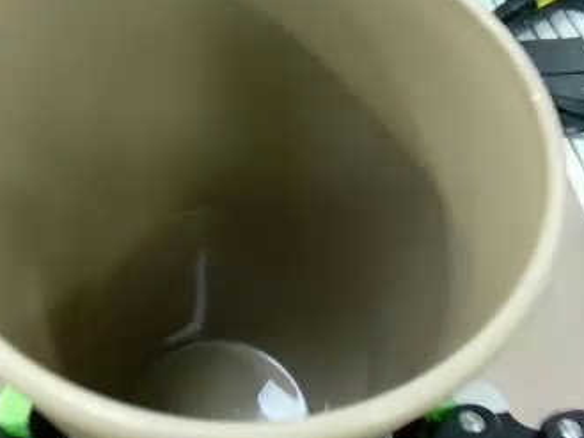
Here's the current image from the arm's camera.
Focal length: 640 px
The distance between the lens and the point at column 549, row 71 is 713 millimeters.
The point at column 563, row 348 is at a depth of 424 millimeters.
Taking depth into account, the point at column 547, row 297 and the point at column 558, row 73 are 374 millimeters apart.
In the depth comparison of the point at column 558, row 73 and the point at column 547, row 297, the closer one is the point at column 547, row 297.
